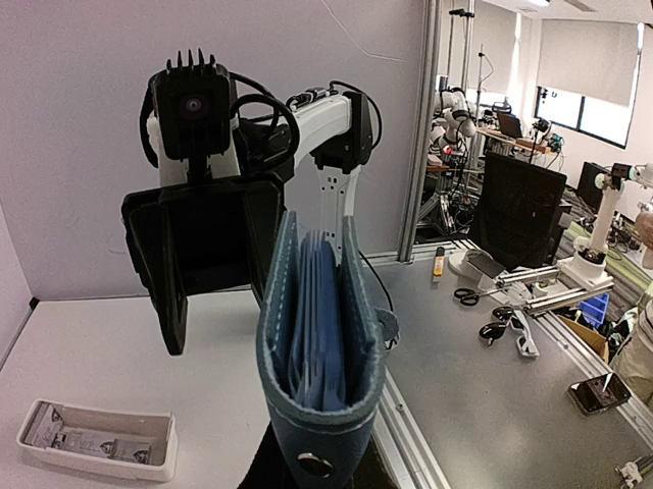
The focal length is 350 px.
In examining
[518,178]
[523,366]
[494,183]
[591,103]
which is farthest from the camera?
[591,103]

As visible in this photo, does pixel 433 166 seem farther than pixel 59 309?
Yes

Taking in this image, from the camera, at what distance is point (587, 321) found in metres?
1.69

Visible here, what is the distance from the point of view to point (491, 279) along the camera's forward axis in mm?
826

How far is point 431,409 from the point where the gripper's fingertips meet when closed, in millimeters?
532

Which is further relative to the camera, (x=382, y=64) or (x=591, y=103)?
(x=591, y=103)

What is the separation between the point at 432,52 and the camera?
0.70 metres

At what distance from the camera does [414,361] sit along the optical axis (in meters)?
0.63

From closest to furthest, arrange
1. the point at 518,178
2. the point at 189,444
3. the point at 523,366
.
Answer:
the point at 189,444
the point at 523,366
the point at 518,178

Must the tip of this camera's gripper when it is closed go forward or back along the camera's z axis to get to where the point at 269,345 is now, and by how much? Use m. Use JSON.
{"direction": "back", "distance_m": 0.031}

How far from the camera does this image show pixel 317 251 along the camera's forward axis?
99mm

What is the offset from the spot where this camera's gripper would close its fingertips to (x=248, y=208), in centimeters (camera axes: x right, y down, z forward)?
(-3.8, -7.0, 10.1)

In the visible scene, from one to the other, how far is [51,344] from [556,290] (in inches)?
51.01

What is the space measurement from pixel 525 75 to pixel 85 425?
594.7 cm

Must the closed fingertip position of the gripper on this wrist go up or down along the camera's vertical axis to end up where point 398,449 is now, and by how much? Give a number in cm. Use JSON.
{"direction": "down", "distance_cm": 27.3}

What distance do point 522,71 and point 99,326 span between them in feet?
18.92

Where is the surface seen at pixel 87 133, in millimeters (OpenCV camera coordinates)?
(-497, -227, 618)

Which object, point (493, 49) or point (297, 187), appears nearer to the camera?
point (297, 187)

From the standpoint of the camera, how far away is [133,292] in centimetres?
81.6

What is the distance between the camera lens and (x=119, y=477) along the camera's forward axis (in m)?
0.38

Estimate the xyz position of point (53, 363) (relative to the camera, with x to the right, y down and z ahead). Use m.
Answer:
(-0.552, 0.261, 0.553)

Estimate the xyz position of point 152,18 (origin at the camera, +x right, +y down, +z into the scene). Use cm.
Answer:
(-32.9, -44.1, 54.9)

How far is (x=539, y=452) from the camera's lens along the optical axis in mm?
420

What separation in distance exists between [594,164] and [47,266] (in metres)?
5.36

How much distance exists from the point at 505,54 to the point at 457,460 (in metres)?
5.32

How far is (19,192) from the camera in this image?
620mm

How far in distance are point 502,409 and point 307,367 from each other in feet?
2.06
